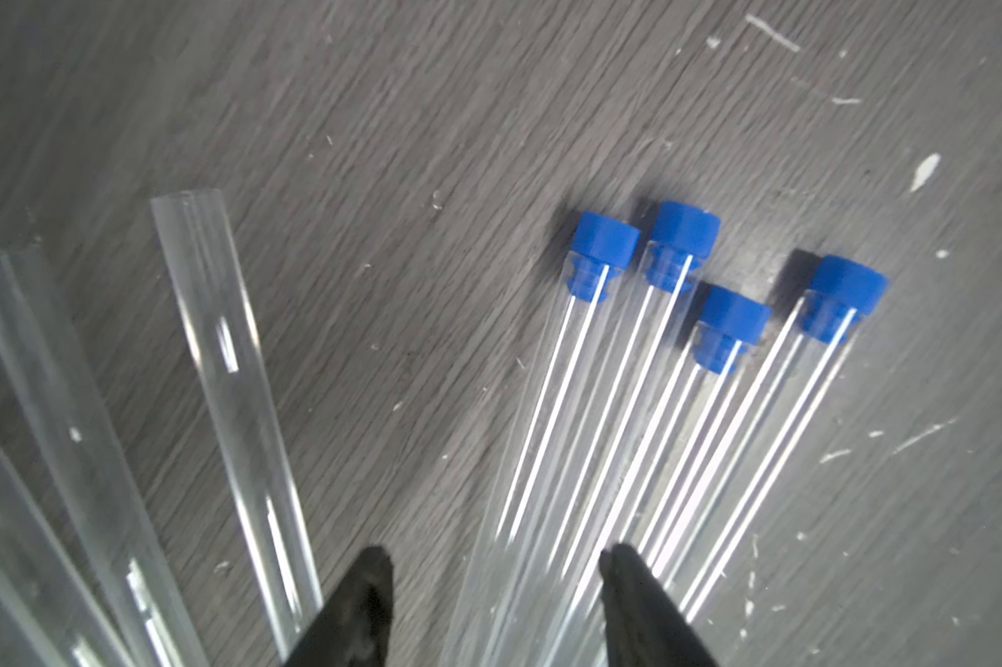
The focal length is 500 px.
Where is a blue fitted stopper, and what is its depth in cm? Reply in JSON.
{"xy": [732, 318], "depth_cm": 13.2}
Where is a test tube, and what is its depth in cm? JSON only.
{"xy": [10, 280], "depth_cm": 13.2}
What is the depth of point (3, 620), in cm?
14.6
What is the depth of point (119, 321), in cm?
13.6
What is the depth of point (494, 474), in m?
0.15
